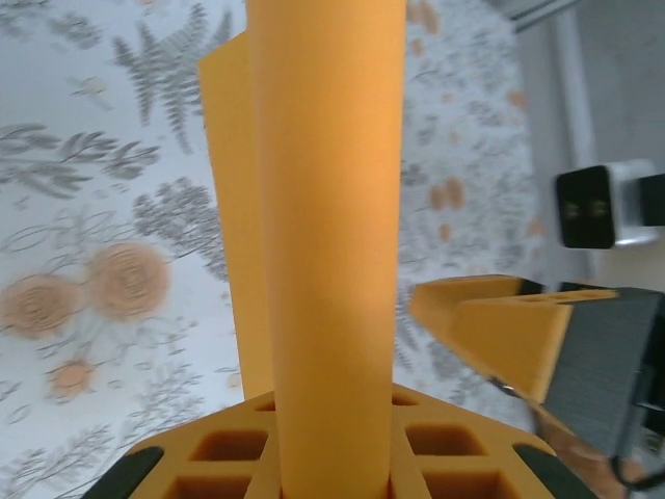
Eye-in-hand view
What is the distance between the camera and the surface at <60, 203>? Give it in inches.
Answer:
about 7.9 inches
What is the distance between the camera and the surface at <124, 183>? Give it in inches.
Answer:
about 8.7 inches
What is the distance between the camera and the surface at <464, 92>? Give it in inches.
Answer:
about 20.0 inches
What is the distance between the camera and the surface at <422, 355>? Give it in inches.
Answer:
about 15.4 inches
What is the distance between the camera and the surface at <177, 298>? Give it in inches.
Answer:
about 9.2 inches
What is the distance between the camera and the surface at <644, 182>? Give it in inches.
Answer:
about 7.0 inches
